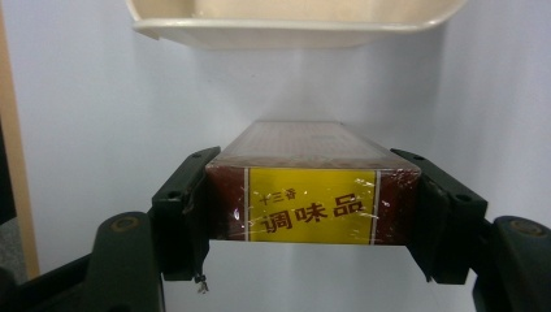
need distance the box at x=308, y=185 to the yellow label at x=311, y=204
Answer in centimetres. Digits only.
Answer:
0.5
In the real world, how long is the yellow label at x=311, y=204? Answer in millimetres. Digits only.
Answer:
32
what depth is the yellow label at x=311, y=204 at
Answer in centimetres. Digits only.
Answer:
7.2
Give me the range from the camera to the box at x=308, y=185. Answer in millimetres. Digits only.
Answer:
71
